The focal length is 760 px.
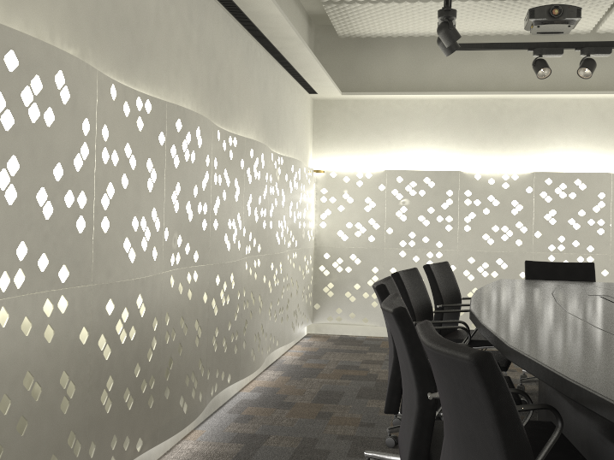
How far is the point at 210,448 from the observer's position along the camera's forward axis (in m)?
3.22

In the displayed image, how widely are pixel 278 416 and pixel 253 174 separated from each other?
1.32 meters

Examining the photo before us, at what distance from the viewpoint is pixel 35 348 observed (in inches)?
79.2

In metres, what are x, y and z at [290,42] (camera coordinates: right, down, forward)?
(-0.10, -1.11, 4.46)

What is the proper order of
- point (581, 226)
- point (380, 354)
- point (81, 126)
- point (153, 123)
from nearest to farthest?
point (81, 126) < point (153, 123) < point (380, 354) < point (581, 226)

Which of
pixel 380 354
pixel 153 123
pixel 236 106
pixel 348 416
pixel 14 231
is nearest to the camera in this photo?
pixel 14 231

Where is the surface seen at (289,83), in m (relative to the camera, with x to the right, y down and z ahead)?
(-0.12, -1.07, 5.52)

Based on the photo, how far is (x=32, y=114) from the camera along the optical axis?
2.05 m

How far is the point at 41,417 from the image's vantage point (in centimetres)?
203

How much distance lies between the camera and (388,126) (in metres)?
6.43

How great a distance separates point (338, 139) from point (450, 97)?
1.01 m

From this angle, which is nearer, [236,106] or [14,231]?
[14,231]

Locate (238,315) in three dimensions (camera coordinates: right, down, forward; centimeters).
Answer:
(-36, 45, 401)

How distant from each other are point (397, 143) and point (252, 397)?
3.00 m

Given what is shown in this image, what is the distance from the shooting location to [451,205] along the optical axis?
20.4 feet

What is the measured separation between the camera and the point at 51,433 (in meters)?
2.08

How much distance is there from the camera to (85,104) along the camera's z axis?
220cm

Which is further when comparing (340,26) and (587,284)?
(340,26)

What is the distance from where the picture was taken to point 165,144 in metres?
2.88

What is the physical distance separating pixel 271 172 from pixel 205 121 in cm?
145

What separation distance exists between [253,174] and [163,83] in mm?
1271

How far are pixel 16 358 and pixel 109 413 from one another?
2.00 feet

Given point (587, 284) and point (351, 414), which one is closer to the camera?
point (351, 414)
